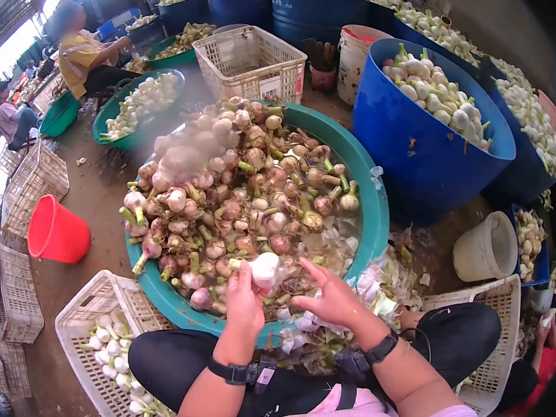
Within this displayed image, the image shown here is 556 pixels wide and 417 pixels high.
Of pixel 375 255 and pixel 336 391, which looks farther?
pixel 375 255

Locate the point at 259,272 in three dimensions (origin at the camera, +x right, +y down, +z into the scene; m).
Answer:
(-0.028, 0.102, 0.336)

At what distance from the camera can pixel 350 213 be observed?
626 mm

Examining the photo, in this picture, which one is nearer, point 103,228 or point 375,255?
point 375,255

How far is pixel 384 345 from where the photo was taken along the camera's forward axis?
0.26 meters

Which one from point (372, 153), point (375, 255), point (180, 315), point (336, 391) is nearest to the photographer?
point (336, 391)

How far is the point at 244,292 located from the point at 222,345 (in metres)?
0.09

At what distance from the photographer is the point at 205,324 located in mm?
444

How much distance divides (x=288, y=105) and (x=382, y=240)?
21.05 inches

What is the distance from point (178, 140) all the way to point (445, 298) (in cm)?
95.3

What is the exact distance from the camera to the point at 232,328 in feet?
0.95

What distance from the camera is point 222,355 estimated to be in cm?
26.9

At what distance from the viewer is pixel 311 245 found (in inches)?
22.84

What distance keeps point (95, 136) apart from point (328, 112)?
3.871 feet

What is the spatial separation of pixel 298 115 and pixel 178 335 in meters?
0.72

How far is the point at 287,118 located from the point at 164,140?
1.385ft

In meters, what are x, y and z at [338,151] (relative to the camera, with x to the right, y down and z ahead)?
(0.198, -0.185, 0.674)

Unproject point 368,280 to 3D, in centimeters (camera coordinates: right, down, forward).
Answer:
(20.9, 16.2, 45.3)

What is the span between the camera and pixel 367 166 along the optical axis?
23.62 inches

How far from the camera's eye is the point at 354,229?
1.986 ft

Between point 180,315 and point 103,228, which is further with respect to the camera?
point 103,228

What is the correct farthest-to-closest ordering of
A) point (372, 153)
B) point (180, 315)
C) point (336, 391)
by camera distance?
1. point (372, 153)
2. point (180, 315)
3. point (336, 391)

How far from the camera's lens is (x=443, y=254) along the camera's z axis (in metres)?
0.70
